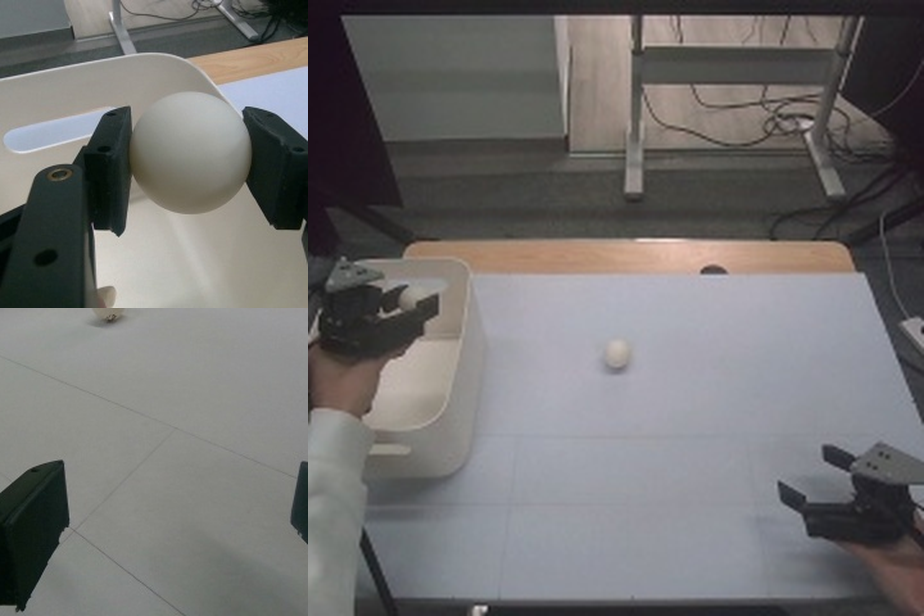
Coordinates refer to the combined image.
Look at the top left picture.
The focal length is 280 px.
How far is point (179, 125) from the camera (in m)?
0.100
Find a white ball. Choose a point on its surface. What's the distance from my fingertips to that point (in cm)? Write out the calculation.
Where the fingertips would meet: pixel (181, 142), depth ≈ 10.8 cm
White ball: pixel (190, 151), depth ≈ 9.7 cm
Ahead = object depth − fingertip depth = 9.7 − 10.8 = -1.1 cm
Right of the fingertips ≈ 0.3 cm
Down from the fingertips ≈ 0.4 cm
Straight-line distance = √(ahead² + right² + down²) = √((-1.1)² + 0.3² + 0.4²) = 1.2 cm
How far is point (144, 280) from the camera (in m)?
0.234
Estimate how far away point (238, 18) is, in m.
1.885
